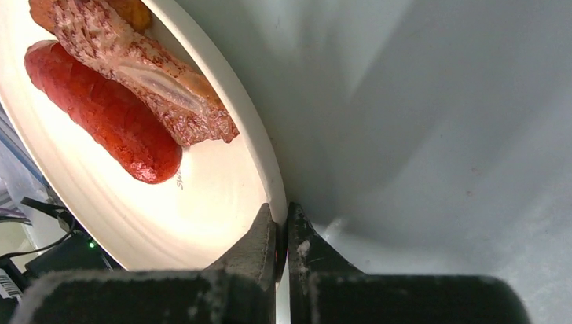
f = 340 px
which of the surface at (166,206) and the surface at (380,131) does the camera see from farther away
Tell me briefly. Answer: It would be the surface at (166,206).
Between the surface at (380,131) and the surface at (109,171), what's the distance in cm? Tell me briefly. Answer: The distance is about 18.0 centimetres.
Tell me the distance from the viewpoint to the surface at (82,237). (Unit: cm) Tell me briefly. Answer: I'd say 32.8 centimetres.
